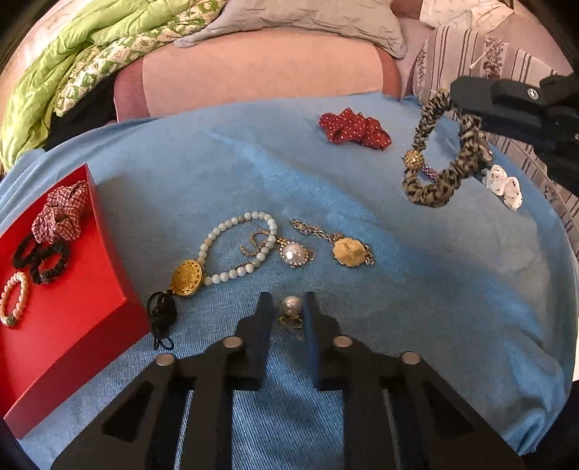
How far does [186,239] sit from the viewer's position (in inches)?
6.17

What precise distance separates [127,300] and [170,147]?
24.7cm

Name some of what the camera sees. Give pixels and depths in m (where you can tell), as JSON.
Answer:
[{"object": "blue woven bedcover", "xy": [416, 275], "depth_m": 0.141}, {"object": "round pearl earring", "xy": [291, 307], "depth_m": 0.121}, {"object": "glossy red tray", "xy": [90, 289]}, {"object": "pearl-centred brooch", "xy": [295, 255], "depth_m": 0.146}, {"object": "leopard-print fabric bracelet", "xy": [439, 164]}, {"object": "red polka-dot scrunchie", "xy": [355, 128], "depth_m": 0.243}]

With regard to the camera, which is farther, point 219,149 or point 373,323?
point 219,149

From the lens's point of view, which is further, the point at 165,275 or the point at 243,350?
the point at 165,275

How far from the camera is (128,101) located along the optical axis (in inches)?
13.35

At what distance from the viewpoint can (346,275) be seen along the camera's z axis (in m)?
0.142

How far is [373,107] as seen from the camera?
41.1cm

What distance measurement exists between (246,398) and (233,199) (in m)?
0.154

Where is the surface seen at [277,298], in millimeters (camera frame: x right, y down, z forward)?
(-6, 34, 131)

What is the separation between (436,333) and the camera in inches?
4.38

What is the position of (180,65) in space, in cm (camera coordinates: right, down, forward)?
(-23.9, -39.1, 33.3)

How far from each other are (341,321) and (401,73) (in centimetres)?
78.0

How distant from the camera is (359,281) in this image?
13.9cm

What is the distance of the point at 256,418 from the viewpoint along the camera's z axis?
0.083m

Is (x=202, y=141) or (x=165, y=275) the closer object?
(x=165, y=275)

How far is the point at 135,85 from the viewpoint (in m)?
0.320

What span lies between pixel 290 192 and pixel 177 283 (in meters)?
0.122
